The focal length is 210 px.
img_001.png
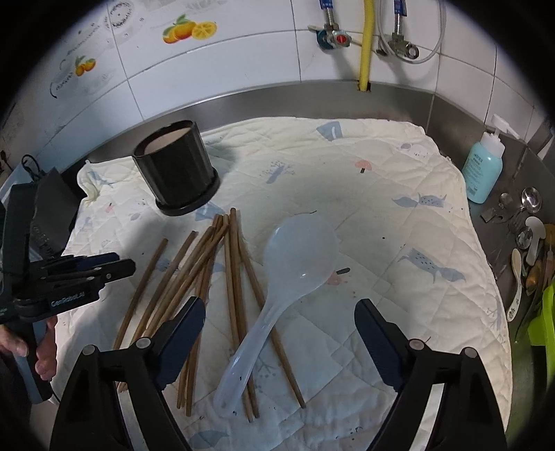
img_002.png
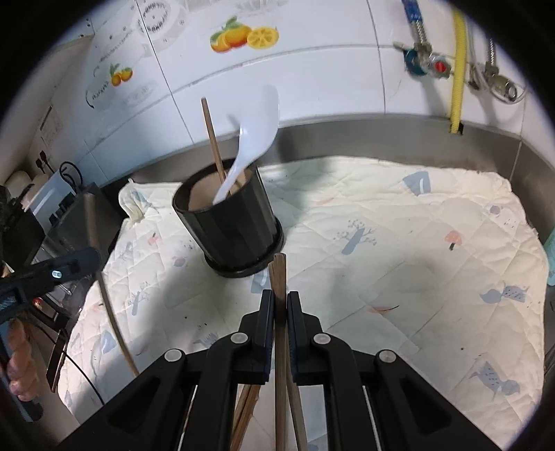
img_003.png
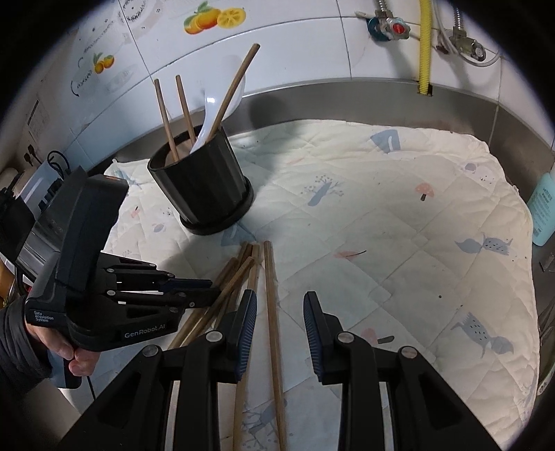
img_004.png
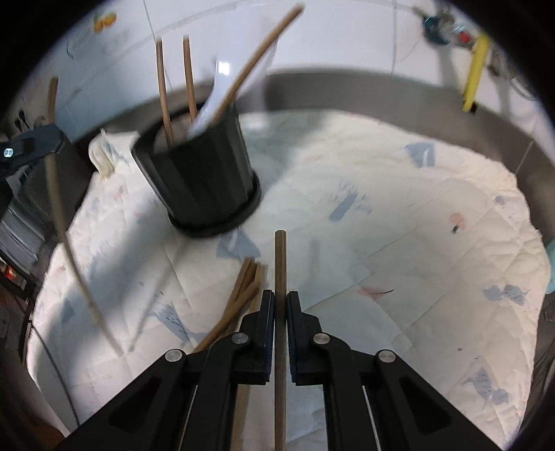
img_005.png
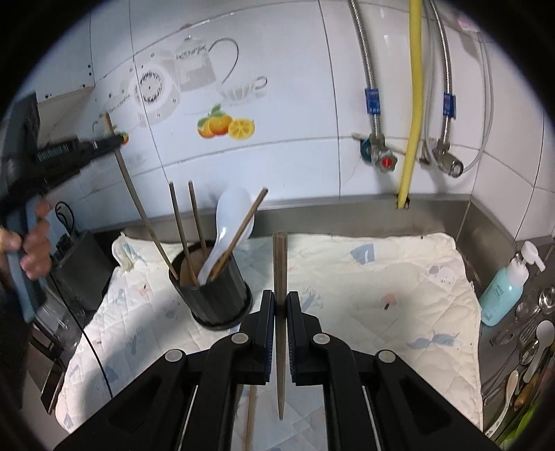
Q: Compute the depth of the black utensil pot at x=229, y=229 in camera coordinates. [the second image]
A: roughly 20.9cm
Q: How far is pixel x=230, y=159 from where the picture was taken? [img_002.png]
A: roughly 24.9cm
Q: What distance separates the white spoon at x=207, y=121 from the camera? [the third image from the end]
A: roughly 22.2cm
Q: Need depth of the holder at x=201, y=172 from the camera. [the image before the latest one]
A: roughly 15.5cm
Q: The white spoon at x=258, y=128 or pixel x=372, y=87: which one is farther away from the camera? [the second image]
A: pixel x=372, y=87
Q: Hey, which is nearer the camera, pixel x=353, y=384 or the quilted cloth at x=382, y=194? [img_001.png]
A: pixel x=353, y=384
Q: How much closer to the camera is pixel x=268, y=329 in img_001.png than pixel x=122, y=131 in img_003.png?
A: 16.9cm
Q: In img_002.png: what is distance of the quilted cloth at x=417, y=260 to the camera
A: roughly 21.0cm
